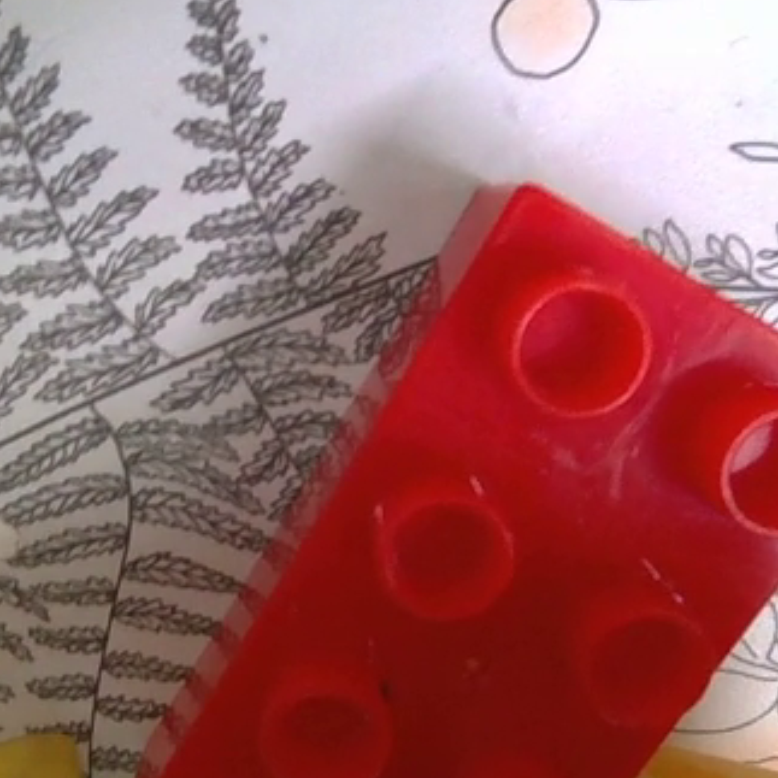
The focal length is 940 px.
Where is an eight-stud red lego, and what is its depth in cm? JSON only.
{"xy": [494, 641], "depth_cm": 7.1}
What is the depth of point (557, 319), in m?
0.065
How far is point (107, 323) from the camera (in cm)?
8.3
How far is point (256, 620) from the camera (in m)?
0.072
